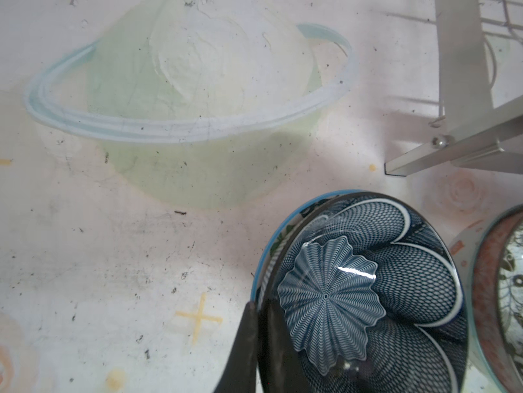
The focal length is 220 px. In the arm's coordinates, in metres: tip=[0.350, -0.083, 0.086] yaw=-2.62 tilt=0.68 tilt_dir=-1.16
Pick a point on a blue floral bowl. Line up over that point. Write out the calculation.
Blue floral bowl: pixel (359, 276)
Spot straight below the gripper: (261, 317)
Error right in the image ~ 0.068 m
Error up in the image ~ 0.008 m
Image right, in the arm's axes = (cos(yaw), sin(yaw)) = (cos(-2.62), sin(-2.62)) = (-0.867, -0.498)
Image up, in the arm's axes = (-sin(yaw), cos(yaw)) = (0.498, -0.867)
Move = error right * image right + error up * image up = 0.068 * (-0.867, -0.498) + 0.008 * (0.498, -0.867) = (-0.055, -0.041) m
Goal = tip + move = (0.350, -0.083) + (-0.055, -0.041) = (0.295, -0.124) m
Length of the move = sqrt((-0.055)**2 + (-0.041)**2) = 0.069 m
Lined up before the move (within 0.02 m)? 0.069 >= 0.02, so no
